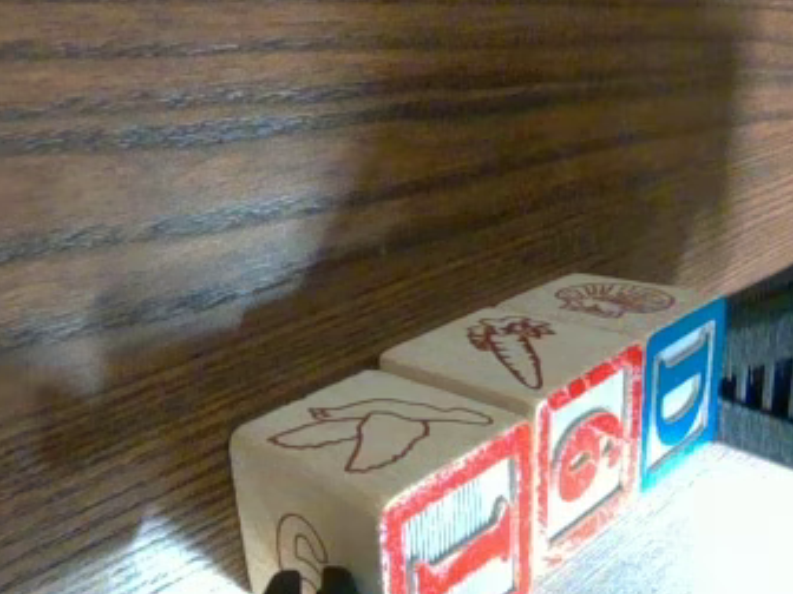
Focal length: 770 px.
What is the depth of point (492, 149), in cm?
13.7
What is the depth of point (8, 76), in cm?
8.2
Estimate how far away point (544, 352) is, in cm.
12.2
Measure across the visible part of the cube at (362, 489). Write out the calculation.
True span ≈ 4.6 cm
Endpoints: (252, 422), (526, 589)
Apparent span = sqrt((526 - 252)^2 + (589 - 422)^2) = 321 px
